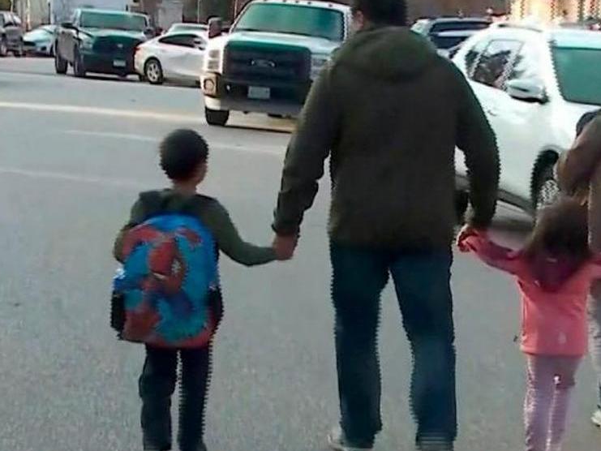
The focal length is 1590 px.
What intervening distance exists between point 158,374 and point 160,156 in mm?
827

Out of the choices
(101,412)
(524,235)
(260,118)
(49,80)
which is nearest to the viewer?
(101,412)

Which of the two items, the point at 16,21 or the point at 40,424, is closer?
the point at 40,424

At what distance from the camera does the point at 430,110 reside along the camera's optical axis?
5910mm

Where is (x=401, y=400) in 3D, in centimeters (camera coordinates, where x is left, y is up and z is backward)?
(-48, -84, -758)

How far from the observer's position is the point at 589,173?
6.78 metres

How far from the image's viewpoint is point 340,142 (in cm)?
603

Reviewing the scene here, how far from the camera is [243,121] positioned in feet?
89.2

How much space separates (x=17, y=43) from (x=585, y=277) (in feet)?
187

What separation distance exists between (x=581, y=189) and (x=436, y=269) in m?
1.10

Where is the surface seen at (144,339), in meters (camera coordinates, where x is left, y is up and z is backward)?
(0.57, -0.42, -5.85)

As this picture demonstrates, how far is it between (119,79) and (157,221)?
36835 millimetres

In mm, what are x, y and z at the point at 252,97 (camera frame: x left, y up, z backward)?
(719, 1922, -23952)

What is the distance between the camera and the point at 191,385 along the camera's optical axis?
19.9 ft

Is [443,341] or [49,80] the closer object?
[443,341]

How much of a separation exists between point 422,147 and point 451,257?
465mm

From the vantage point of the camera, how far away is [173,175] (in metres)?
5.94

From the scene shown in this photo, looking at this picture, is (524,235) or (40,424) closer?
(40,424)

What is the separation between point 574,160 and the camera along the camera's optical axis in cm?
681

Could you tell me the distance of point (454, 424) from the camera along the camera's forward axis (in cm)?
607

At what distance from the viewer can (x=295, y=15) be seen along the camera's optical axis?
1014 inches

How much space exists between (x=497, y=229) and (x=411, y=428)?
23.6ft

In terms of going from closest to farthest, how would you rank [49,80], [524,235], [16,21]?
1. [524,235]
2. [49,80]
3. [16,21]
